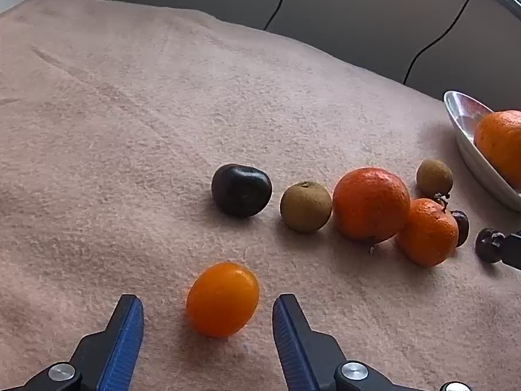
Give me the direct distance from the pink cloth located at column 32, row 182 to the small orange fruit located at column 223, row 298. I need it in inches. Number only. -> 4.0
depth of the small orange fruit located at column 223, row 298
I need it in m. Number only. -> 0.116
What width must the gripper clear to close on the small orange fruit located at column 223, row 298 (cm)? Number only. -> 2.3
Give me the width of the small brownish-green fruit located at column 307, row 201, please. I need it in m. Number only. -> 0.024
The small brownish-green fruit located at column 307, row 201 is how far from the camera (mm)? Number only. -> 159
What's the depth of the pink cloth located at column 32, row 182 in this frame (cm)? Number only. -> 15.1
